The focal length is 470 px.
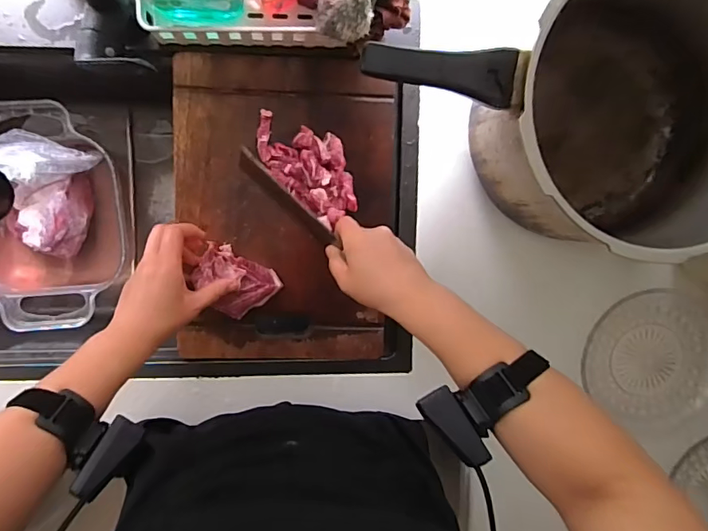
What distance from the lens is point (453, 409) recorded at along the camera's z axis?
41.7 centimetres

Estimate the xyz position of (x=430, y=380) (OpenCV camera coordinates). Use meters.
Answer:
(0.096, 0.147, 0.611)

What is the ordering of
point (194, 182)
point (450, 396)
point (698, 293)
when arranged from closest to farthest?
point (450, 396) < point (194, 182) < point (698, 293)

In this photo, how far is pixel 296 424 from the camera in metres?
0.474

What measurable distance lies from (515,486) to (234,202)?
0.420 meters

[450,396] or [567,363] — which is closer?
[450,396]

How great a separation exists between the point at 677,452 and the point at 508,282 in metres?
0.348

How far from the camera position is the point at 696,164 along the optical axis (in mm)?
578

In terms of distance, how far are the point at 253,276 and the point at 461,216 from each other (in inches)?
10.63

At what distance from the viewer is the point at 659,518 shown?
0.310 meters

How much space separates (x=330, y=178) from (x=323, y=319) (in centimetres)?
17.6

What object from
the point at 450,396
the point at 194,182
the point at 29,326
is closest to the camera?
the point at 450,396

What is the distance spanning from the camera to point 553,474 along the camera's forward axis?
0.390 m

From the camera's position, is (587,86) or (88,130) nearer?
(587,86)

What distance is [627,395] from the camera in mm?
679

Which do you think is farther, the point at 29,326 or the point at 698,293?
the point at 698,293

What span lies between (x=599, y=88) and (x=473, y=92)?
0.263 meters

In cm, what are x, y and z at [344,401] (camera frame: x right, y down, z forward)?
(-1.4, 17.5, 60.3)

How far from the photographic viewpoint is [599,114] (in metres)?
0.613

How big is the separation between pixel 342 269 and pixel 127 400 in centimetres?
31.6

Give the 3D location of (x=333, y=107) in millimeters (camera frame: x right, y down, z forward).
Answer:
(-26, -191, 564)

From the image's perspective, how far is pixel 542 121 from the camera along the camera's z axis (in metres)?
0.619

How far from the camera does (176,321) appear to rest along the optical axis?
0.466 meters
